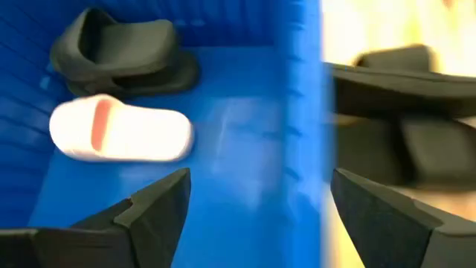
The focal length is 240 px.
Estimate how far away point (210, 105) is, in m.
0.402
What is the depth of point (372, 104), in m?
0.317
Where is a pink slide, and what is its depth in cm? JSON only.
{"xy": [118, 134], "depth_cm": 33.8}
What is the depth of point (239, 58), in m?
0.423
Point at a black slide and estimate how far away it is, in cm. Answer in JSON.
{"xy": [118, 48], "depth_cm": 34.5}
